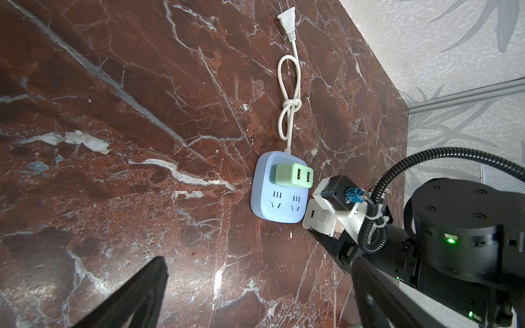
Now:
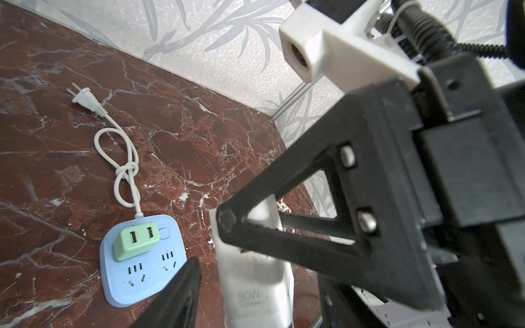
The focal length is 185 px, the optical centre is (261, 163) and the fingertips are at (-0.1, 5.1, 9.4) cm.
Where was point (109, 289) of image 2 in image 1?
[260, 199]
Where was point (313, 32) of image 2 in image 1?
out of view
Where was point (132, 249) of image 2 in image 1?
[294, 183]
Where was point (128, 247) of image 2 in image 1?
[294, 180]
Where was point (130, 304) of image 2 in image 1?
[261, 217]
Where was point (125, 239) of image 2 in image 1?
[294, 172]
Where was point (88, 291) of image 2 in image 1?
[243, 189]
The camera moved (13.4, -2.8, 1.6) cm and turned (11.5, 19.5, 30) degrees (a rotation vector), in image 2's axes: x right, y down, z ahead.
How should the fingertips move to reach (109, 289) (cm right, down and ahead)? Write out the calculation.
Same point in image 1: (260, 199)
Lens distortion: small
Corrected for the turn = (260, 199) rotated by (-11.5, -19.5, -30) degrees = (226, 253)
Disparity in x = 226 - 109 = 117 px
Pixels from centre = 226 - 261 = -35 px
Depth = (focal length · move right - pixels from centre · move ahead) / disparity = (185 · 13.4 - (-35) · 1.6) / 117 = (2479 - (-56)) / 117 = 2535 / 117 = 21.7 cm
Right of the camera ≈ -17.9 cm
Down from the camera ≈ 13.9 cm
From the fingertips = (right, down, depth) - fingertips = (-17.9, 13.9, 21.7) - (-0.1, 5.1, 9.4) = (-17.8, 8.8, 12.3) cm
Between the fingers? no
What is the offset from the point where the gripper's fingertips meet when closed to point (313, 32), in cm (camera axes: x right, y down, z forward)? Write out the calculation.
Same point in image 1: out of view, so can't triangulate
Depth by eye ≈ 9.9 cm
Right of the camera ≈ 2.8 cm
Down from the camera ≈ -6.6 cm
From the fingertips = (right, down, depth) - fingertips = (2.8, -6.6, 9.9) - (-0.1, 5.1, 9.4) = (2.9, -11.7, 0.5) cm
Between the fingers? no
